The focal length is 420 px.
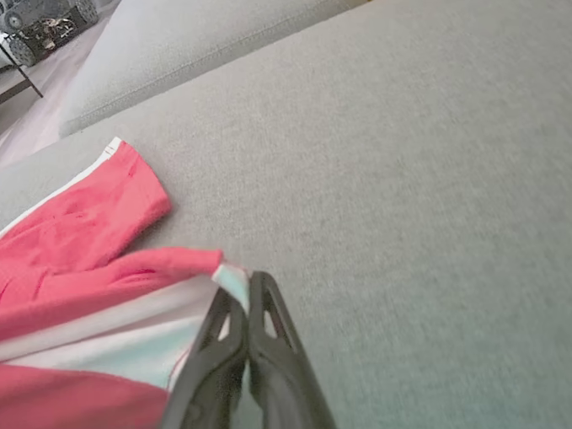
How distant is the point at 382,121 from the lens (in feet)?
0.918

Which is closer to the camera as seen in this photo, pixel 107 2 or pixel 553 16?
pixel 553 16

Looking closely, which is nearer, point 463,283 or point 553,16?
point 463,283

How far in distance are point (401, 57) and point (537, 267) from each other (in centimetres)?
19.8

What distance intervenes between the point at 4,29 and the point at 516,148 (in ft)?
12.252

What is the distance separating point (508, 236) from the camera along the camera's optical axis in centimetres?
20.0

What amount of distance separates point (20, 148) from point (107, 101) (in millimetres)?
1419

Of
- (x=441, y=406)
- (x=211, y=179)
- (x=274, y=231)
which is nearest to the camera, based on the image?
(x=441, y=406)

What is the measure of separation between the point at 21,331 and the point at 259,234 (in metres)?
0.143

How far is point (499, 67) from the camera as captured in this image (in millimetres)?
280

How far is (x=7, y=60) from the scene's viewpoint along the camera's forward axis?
315.8cm

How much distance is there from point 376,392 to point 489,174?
12.6 centimetres

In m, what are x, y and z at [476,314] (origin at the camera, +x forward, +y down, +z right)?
(0.182, 0.043, 0.081)

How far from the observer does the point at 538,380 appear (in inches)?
6.27

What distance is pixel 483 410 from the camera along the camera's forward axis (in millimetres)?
159

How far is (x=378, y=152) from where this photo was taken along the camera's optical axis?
10.31 inches

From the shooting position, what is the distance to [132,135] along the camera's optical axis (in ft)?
1.350

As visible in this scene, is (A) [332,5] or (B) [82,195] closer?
(B) [82,195]

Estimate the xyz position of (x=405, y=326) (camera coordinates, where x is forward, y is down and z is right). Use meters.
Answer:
(0.188, 0.051, 0.053)

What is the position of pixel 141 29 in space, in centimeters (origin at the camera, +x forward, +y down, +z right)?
(77.0, -34.1, -26.6)

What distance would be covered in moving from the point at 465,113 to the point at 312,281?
138 mm

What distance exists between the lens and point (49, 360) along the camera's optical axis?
0.127 m

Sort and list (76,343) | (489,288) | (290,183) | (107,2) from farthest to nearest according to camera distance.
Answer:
(107,2) → (290,183) → (489,288) → (76,343)
